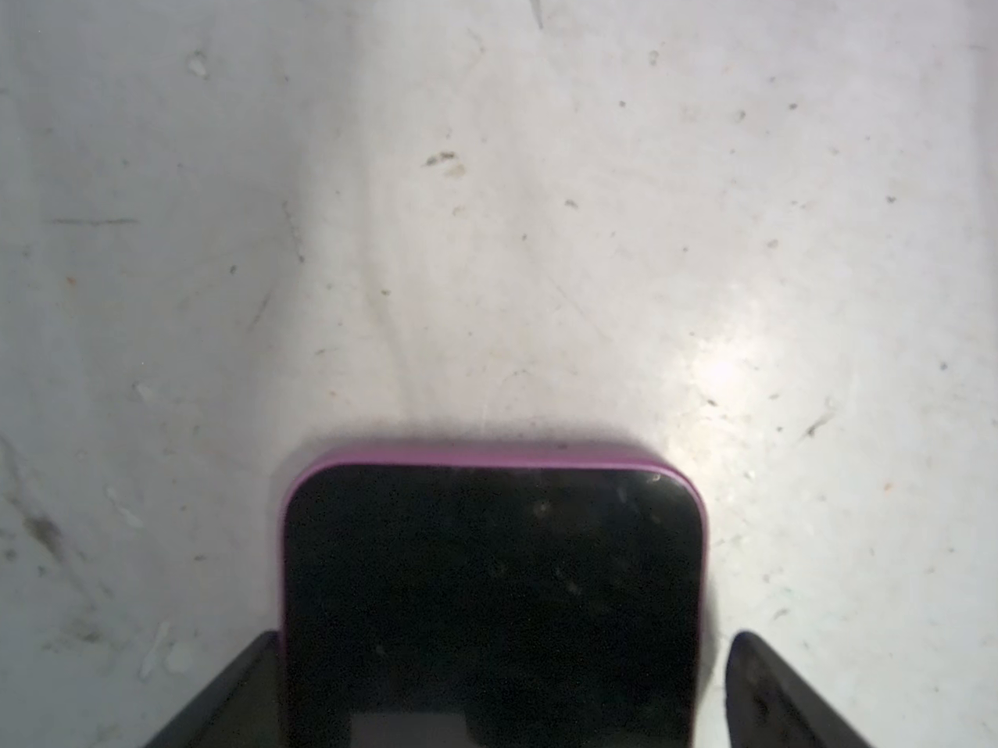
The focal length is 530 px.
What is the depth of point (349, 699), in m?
0.090
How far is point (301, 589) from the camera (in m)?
0.087
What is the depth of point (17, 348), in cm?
9.1
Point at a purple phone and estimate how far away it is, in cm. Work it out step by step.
Location: (492, 584)
Endpoints: (284, 644), (699, 644)
Size in pixels = 699 − 284 = 415 px
True size ≈ 7.1 cm
Distance = focal length × true size ÷ size in pixels = 530 × 7.1 ÷ 415 = 9.1 cm
